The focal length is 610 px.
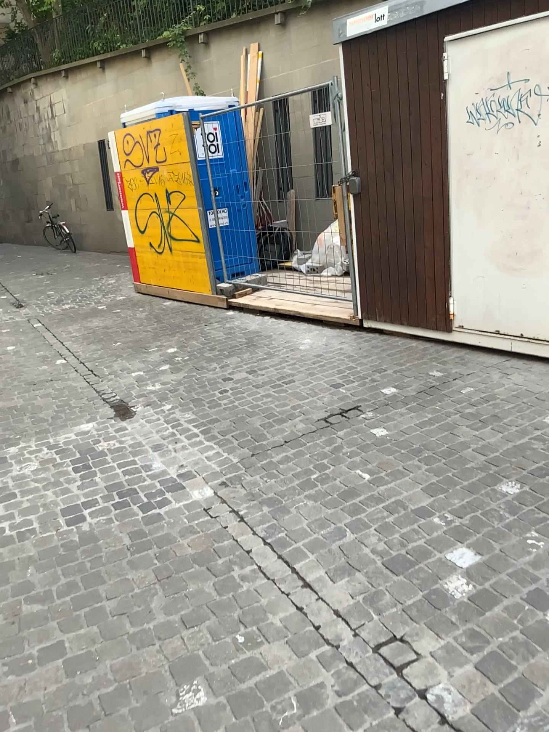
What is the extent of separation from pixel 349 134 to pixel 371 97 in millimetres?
388

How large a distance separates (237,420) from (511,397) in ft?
5.55

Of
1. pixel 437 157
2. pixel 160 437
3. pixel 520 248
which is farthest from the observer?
pixel 437 157

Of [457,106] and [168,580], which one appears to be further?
[457,106]

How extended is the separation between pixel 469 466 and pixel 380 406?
3.02 feet

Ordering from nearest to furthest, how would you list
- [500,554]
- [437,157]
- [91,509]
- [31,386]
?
[500,554] < [91,509] < [437,157] < [31,386]

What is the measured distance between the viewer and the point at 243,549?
8.47 ft

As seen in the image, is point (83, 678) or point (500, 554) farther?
point (500, 554)

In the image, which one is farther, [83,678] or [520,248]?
[520,248]

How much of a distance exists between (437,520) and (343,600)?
62cm

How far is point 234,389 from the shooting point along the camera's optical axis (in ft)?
14.4

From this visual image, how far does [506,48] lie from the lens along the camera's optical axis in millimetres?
3770

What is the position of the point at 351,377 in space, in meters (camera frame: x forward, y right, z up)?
(4.36, 0.56, -0.14)

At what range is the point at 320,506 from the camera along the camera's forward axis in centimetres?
283

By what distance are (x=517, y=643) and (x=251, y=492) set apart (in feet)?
4.64

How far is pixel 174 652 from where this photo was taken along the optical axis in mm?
2055

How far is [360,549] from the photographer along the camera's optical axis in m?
2.50

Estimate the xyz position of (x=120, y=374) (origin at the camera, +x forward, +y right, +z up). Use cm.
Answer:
(495, -124, -13)

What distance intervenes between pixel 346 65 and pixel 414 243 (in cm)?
149

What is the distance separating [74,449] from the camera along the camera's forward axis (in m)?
3.68

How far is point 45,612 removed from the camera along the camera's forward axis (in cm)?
230

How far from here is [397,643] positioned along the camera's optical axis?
6.61 ft

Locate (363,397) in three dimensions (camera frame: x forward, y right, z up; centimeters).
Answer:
(400, 59, -26)
